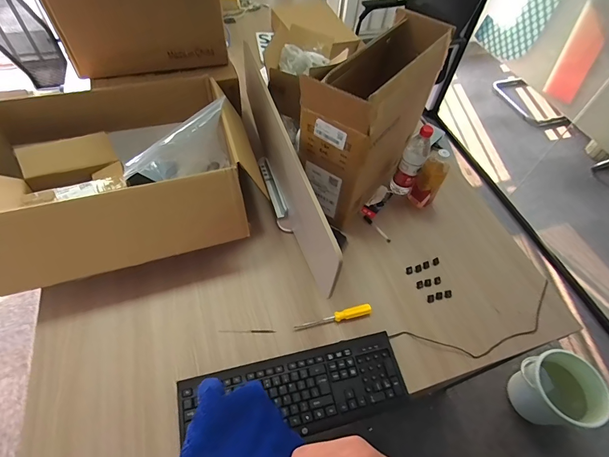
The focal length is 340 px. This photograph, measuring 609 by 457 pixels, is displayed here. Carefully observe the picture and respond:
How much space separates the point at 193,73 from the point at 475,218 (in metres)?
0.93

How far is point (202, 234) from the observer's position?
2.556ft

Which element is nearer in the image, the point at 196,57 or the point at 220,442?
the point at 220,442

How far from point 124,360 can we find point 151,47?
0.78 metres

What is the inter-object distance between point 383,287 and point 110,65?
915 millimetres

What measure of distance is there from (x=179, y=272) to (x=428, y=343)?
599 millimetres

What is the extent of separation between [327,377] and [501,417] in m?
1.12

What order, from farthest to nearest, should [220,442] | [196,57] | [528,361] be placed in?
[528,361], [196,57], [220,442]

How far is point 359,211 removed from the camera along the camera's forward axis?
37.93 inches

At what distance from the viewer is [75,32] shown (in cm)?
81.6

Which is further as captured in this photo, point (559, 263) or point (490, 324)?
point (559, 263)

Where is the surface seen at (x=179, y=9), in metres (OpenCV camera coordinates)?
(-0.313, -0.547, 0.847)

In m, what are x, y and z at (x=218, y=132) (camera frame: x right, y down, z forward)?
(-0.213, -0.237, 0.839)

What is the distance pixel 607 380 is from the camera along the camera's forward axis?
58.58 inches

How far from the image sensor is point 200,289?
0.79 metres

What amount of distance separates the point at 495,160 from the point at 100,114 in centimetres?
243.0

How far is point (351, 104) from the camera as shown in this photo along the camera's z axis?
0.63 metres

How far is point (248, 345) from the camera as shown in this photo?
740 millimetres

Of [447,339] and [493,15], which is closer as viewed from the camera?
[447,339]

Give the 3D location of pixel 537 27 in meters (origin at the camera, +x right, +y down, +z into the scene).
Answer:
(1.174, -1.010, 1.710)

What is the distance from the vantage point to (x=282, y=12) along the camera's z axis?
6.612 feet

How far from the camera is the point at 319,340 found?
2.491 ft

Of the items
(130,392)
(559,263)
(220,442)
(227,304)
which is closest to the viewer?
(220,442)
